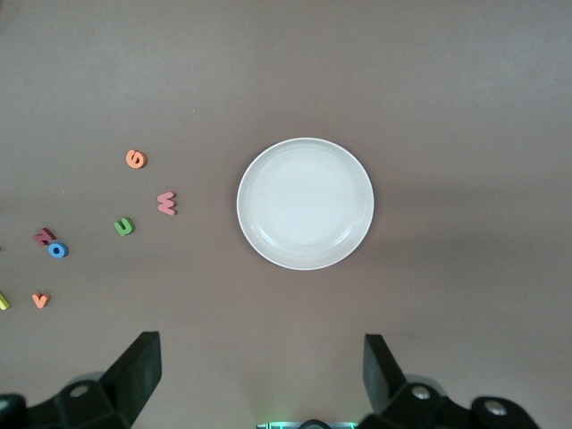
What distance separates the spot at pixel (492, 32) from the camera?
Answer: Approximately 455 mm.
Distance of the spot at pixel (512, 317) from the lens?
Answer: The camera is 568 mm from the spot at pixel (512, 317).
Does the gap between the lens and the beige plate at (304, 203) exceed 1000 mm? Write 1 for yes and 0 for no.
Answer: 0
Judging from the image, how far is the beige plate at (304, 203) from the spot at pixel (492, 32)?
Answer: Around 341 mm.
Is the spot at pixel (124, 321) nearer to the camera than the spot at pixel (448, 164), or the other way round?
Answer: It looks like the spot at pixel (448, 164) is nearer.
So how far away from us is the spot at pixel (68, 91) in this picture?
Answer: Its depth is about 486 mm.
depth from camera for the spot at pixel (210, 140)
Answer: Somewhere near 502 mm.
